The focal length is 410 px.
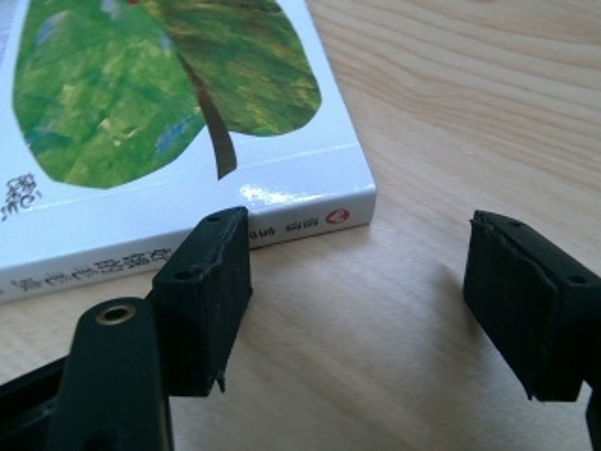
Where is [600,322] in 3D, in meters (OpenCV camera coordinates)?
(0.049, 0.016, 0.064)

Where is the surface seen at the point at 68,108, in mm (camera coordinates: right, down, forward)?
(-67, -34, 122)

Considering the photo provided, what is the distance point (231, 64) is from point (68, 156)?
0.182ft

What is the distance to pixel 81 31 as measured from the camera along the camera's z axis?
0.469ft

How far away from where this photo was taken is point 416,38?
0.507 ft

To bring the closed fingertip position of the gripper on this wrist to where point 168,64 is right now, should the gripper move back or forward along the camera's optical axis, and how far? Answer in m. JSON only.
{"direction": "forward", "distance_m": 0.021}

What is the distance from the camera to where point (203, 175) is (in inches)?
4.41

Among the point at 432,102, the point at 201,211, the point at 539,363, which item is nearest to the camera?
the point at 539,363

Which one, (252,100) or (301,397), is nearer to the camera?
(301,397)

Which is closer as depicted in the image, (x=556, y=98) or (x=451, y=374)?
(x=451, y=374)

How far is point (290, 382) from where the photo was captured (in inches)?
3.85

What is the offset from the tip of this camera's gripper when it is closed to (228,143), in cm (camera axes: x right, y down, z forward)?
(-3.6, -2.9, 0.4)

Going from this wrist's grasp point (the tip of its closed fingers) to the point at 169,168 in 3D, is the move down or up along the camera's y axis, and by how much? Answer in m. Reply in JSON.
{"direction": "up", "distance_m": 0.022}

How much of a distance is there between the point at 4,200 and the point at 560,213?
0.508 feet

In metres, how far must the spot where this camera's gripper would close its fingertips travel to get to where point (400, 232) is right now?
0.015

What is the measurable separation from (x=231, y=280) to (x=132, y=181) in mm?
53

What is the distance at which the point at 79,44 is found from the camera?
140mm

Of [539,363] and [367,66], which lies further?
[367,66]

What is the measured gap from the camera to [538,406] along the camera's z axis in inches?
3.59

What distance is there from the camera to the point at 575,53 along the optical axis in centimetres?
14.7

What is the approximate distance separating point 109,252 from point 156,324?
0.163 ft

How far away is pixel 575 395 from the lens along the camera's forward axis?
6.9 centimetres

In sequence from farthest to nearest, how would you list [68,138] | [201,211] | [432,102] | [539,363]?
[432,102] → [68,138] → [201,211] → [539,363]

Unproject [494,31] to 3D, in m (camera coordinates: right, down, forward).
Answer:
(0.076, -0.076, 0.154)

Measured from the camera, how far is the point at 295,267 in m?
0.112

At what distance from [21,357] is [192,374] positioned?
2.57 inches

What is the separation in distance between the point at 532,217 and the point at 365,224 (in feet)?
0.161
